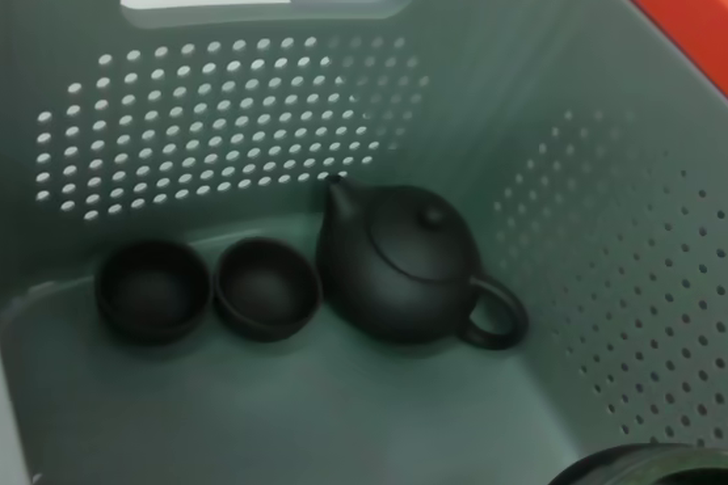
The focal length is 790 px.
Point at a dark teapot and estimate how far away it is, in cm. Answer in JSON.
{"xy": [412, 269], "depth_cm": 35.2}
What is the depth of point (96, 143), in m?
0.306
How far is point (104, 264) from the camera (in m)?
0.335
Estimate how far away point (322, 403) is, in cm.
34.8
